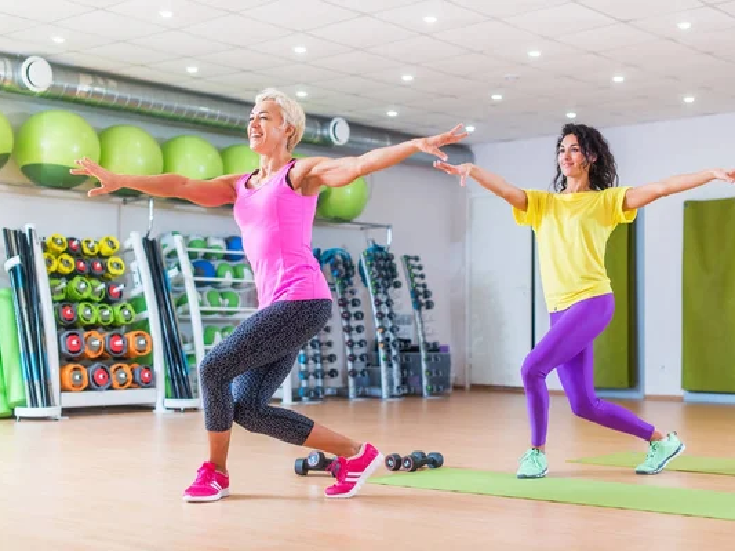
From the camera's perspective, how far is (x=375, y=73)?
27.1ft

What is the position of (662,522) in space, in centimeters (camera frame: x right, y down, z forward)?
(88, 74, 315)

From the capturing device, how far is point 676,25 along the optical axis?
22.9 feet

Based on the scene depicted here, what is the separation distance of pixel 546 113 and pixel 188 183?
6.70 metres

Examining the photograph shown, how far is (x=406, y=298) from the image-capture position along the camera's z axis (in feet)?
37.0

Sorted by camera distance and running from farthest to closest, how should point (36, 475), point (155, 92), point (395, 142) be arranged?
point (395, 142), point (155, 92), point (36, 475)

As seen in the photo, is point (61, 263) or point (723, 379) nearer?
point (61, 263)

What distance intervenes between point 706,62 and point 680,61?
214 millimetres

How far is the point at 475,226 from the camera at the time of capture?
38.2ft

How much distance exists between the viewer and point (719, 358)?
9.67 metres

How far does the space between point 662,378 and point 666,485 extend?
20.9 ft

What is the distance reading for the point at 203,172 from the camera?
8.40 metres

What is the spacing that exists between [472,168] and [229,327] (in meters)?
5.44

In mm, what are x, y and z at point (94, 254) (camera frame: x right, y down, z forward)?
(-2064, -162, 8021)

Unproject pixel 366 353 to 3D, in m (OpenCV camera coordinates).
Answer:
(-0.01, 0.76, 10.28)

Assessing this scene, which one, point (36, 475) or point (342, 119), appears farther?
point (342, 119)

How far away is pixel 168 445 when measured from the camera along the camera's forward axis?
553 centimetres

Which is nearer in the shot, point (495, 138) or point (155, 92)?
point (155, 92)

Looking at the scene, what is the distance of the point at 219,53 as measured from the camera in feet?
25.1

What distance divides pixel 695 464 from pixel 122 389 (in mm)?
4659

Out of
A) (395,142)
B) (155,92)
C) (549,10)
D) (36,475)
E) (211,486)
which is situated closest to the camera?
(211,486)

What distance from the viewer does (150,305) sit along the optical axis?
8.13 m

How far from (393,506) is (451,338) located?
829 centimetres
